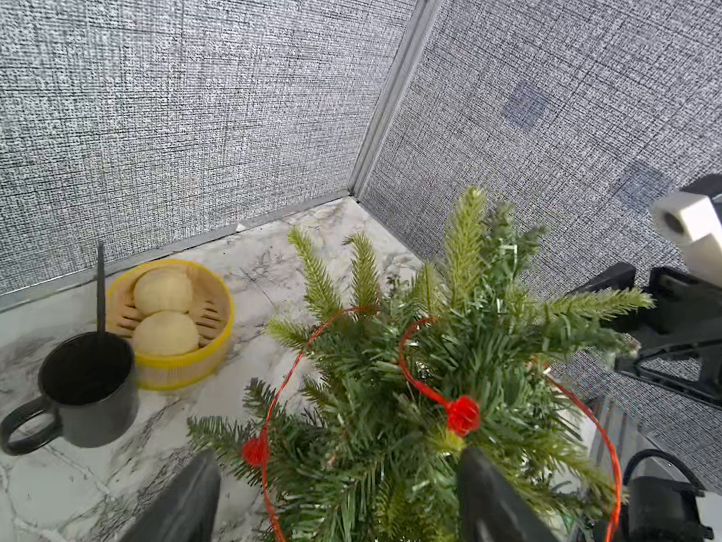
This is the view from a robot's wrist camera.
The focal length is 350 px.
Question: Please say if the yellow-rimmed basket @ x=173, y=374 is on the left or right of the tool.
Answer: left

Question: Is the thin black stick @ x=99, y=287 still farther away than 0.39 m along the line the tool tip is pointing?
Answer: no

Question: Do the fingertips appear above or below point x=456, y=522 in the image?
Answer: above

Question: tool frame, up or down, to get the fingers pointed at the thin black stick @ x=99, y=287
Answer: down

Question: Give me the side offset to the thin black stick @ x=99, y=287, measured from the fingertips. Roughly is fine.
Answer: left by 23 cm

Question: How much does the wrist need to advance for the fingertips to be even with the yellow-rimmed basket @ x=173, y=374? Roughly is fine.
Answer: 27 cm

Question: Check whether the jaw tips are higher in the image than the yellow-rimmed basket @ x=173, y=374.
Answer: no

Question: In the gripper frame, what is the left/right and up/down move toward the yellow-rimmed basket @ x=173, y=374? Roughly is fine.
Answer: left by 19 cm, down by 22 cm

